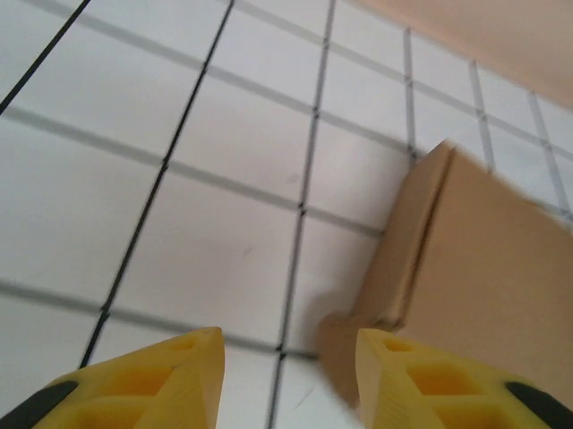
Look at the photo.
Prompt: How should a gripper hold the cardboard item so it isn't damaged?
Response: Gently, without crushing its sides

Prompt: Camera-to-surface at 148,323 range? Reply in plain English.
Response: It's 0.188 m away.

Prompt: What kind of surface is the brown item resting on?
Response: A white tiled surface

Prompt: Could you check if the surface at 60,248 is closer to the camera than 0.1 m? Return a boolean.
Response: False

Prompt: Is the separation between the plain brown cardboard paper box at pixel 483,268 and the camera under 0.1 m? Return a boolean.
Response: False

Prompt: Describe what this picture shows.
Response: Two yellow gripper fingers are in front of a brown cardboard box on a white tiled surface with dark grid lines.

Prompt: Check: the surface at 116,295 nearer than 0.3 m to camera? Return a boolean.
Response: True

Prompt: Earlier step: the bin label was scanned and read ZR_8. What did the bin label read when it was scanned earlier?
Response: The bin label read ZR_8.

